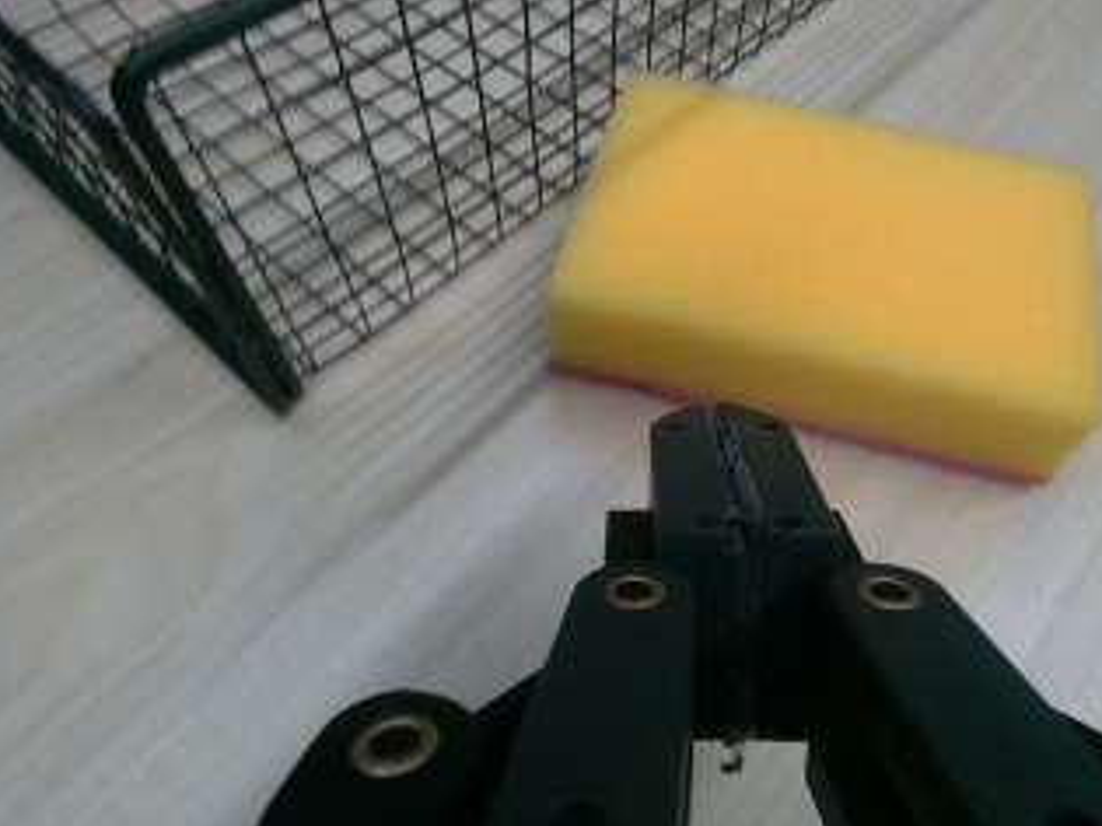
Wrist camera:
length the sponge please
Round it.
approx. 4 in
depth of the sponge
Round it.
approx. 6 in
